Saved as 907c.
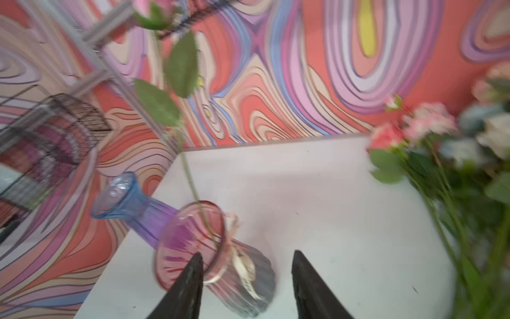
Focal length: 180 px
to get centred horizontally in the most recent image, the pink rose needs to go left.
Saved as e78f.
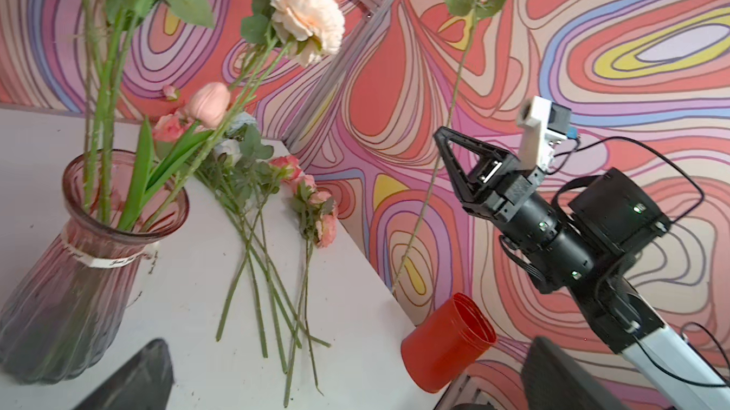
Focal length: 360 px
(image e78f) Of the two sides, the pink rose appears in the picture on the left.
